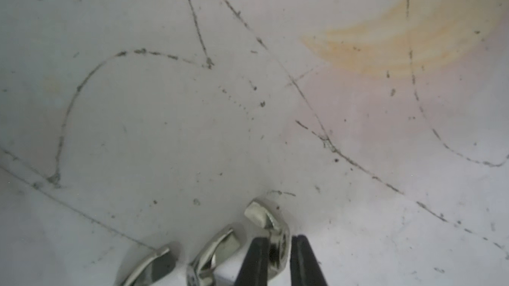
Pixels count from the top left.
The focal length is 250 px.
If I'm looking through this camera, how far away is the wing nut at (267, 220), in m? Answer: roughly 0.11 m
